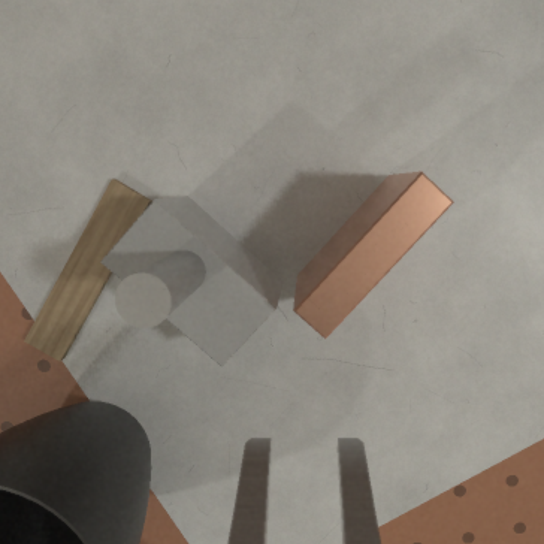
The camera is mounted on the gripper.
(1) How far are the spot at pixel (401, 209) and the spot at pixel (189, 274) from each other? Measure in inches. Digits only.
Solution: 3
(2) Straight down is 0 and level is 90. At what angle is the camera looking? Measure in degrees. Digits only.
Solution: 9
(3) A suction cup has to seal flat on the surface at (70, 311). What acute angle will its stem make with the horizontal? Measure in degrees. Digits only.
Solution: 90
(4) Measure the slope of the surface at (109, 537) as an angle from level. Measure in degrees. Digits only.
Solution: 89
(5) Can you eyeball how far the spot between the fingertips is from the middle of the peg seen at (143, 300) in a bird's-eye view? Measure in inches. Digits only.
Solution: 2
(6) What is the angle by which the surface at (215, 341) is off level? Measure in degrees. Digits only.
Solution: 0
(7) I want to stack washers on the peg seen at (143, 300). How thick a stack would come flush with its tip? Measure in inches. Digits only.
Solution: 2
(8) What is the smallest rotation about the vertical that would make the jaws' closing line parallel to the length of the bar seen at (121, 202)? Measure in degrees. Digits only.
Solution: 59
